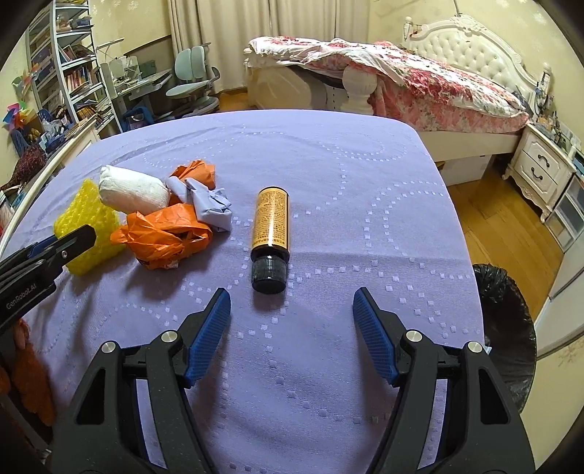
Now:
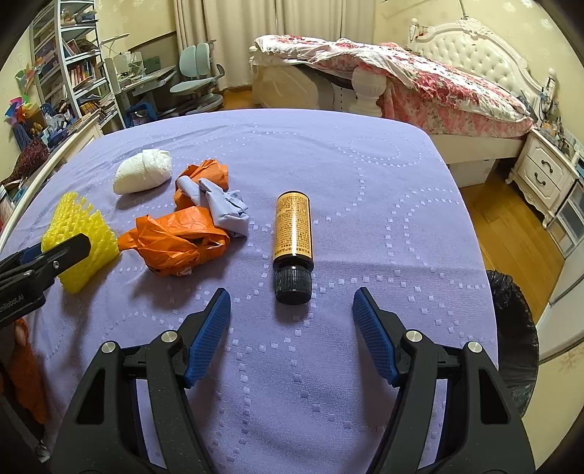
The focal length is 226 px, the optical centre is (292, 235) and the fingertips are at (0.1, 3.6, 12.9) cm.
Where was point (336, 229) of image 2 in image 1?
[315, 222]
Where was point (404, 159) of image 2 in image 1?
[388, 153]
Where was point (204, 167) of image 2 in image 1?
[192, 168]
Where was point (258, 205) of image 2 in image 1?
[242, 201]
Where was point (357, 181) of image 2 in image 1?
[339, 176]
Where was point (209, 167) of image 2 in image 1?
[197, 167]
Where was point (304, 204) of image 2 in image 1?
[282, 198]
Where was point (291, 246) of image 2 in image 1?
[267, 237]
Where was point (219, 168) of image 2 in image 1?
[206, 168]
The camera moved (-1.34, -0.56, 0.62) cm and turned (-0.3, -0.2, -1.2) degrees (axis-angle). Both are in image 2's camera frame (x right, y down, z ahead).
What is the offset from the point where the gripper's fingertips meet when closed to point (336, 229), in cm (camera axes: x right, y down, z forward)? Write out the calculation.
Match in image 1: (315, 222)
Lens distortion: small
With the camera's turn undone = (315, 222) rotated by (0.3, 0.2, 1.2) degrees = (316, 221)
Shift in x = 316 − 336 = -20 px
Pixels from centre = 316 − 292 = 24 px
Depth = (focal length × move right − pixels from centre × move ahead) / shift = (226 × (-1.34) − 24 × 0.62) / (-20) = (-302.84 − 14.88) / (-20) = -317.72 / (-20) = 15.9 cm
Right of the camera = (x − centre x) × depth / focal length = (336 − 292) × 15.9 / 226 = 3.1 cm
Down from the camera = (y − centre y) × depth / focal length = (229 − 235) × 15.9 / 226 = -0.4 cm
From the fingertips = (right, down, depth) − fingertips = (3.1, -0.4, 15.9) − (0.1, 3.6, 12.9) = (3.0, -4.0, 3.0) cm
Between the fingers? no
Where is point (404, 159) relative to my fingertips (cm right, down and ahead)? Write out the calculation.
Match in image 1: (388, 153)
Lens distortion: too large to triangulate
Estimated depth ≈ 20.9 cm
Right of the camera ≈ 11.8 cm
Down from the camera ≈ -8.2 cm
From the fingertips = (right, down, depth) − fingertips = (11.8, -8.2, 20.9) − (0.1, 3.6, 12.9) = (11.7, -11.8, 8.0) cm
Between the fingers? no
